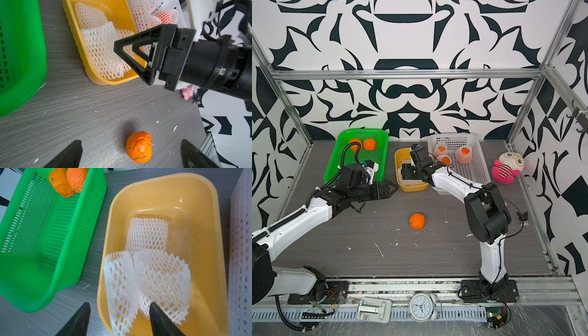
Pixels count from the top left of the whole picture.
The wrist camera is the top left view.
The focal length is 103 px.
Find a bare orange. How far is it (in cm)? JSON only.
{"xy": [139, 147], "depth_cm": 22.9}
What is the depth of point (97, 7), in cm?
29.7
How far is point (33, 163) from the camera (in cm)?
16.5
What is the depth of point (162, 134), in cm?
36.8
